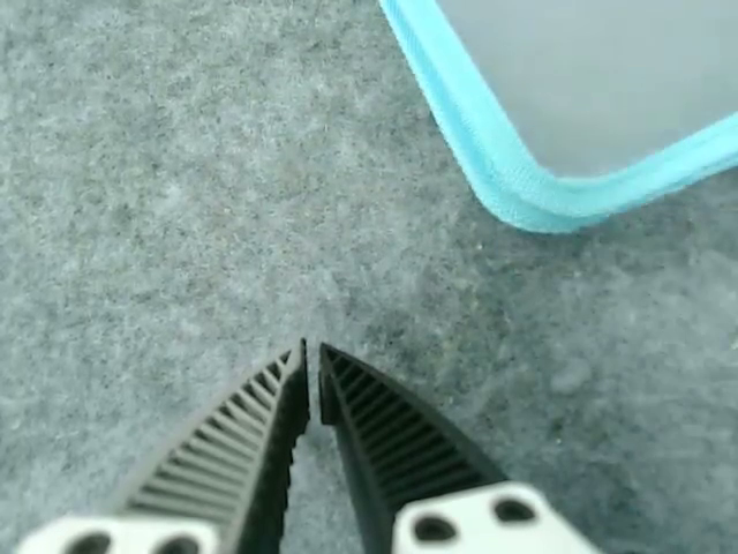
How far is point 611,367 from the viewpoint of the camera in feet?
0.466

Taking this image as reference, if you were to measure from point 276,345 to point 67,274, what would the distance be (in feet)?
0.237

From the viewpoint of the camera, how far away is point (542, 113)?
0.536 ft

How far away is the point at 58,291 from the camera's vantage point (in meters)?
0.164

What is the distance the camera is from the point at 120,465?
5.89 inches

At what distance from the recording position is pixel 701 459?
0.441 feet

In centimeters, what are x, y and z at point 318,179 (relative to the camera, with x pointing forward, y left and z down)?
(16.5, 1.5, -3.2)

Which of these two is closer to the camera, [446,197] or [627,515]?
[627,515]

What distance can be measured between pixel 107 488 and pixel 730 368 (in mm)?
175

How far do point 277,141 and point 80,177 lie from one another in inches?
2.63

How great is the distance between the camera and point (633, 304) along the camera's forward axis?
146mm

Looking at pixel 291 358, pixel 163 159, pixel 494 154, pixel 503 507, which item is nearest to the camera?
pixel 503 507

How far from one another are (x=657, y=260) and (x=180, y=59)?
0.167m

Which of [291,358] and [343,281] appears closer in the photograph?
[291,358]

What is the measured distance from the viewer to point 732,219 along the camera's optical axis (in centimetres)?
14.9

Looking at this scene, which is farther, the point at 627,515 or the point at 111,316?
the point at 111,316

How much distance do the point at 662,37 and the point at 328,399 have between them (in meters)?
0.154

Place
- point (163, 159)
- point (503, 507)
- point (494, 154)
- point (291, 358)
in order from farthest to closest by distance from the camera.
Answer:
point (163, 159) → point (494, 154) → point (291, 358) → point (503, 507)

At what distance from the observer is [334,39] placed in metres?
0.178

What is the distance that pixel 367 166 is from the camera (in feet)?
0.539

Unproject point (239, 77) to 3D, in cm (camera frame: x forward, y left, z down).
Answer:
(17.7, 4.3, -6.8)

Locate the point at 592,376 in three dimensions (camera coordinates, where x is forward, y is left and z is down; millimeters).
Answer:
(142, -61, 27)

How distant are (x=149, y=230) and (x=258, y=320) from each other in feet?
0.156
